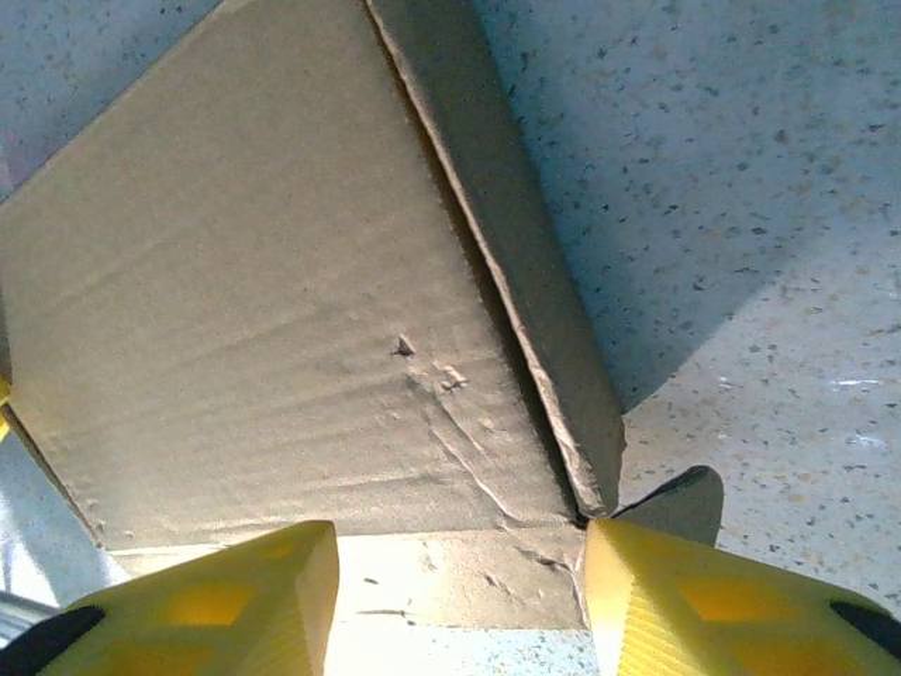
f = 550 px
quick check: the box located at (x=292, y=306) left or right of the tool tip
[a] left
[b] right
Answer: a
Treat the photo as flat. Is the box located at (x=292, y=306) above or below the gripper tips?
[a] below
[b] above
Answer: b
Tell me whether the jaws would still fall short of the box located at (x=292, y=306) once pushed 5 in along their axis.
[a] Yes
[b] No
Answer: b
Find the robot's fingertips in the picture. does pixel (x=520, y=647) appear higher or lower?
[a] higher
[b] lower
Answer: b
